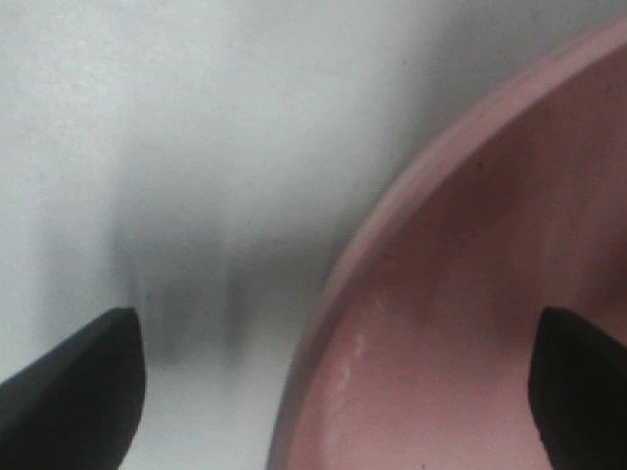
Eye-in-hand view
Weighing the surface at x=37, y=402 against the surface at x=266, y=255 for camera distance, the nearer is the surface at x=37, y=402.
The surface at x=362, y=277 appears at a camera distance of 4.8 inches.
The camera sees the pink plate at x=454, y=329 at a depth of 5.0 inches.
